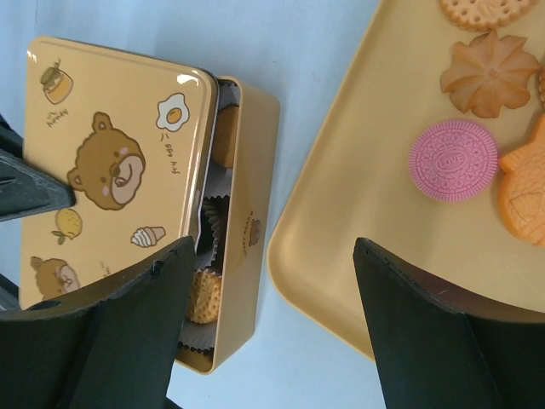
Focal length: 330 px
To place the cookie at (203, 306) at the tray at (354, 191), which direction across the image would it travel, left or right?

right

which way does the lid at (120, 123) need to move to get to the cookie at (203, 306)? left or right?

right

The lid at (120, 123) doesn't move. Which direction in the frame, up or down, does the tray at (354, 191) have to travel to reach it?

up

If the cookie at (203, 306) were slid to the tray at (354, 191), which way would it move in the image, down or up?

up

